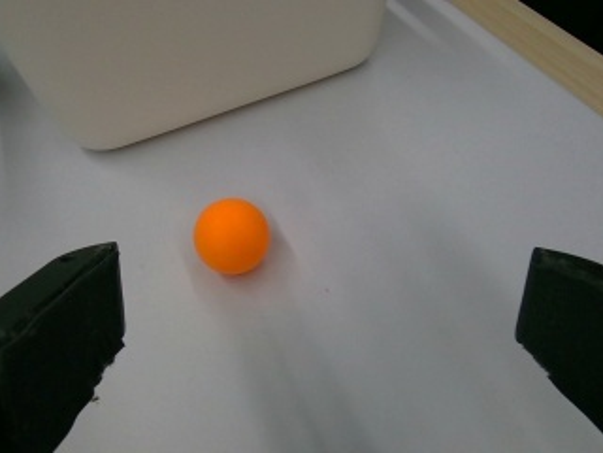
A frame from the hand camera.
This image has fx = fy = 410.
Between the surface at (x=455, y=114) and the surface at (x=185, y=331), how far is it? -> ~23.7 cm
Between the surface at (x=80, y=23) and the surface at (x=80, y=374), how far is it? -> ~19.5 cm
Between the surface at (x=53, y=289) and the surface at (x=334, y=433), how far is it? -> ~16.2 cm
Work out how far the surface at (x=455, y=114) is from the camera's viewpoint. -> ~30.2 cm
